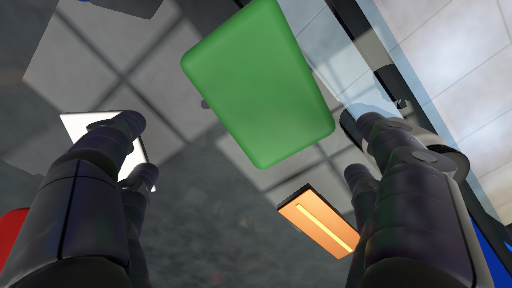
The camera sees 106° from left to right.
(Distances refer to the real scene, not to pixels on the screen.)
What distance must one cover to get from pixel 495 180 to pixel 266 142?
6.993ft

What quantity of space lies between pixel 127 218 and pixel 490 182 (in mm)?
2194

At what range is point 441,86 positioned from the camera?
1.096m

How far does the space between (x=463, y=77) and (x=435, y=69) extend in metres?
0.178

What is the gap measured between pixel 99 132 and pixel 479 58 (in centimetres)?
164.1

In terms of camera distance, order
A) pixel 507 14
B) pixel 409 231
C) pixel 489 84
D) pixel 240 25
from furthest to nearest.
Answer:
pixel 489 84, pixel 507 14, pixel 240 25, pixel 409 231

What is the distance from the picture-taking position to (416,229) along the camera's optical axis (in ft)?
0.154

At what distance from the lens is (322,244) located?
357 millimetres

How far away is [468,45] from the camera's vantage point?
1006 millimetres

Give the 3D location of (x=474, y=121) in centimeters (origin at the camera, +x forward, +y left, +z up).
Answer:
(119.0, -134.2, 13.8)

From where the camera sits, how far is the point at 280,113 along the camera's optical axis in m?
0.130

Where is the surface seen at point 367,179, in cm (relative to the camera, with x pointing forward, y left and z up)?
(14.0, -8.0, -2.6)

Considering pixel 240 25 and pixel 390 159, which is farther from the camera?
pixel 240 25

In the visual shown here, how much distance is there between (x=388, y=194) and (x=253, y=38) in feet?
0.331

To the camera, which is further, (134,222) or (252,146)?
(252,146)

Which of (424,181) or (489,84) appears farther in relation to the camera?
(489,84)

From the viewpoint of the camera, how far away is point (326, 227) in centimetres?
33.3

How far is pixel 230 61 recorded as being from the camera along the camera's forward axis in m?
0.116

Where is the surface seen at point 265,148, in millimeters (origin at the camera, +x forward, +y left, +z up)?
(142, -7, -3)

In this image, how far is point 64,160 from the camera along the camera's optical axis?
7.4 cm

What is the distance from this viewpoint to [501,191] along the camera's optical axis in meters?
1.433

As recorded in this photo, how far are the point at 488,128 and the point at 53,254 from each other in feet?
6.241

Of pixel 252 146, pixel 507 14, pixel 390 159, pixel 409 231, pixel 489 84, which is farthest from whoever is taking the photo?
pixel 489 84
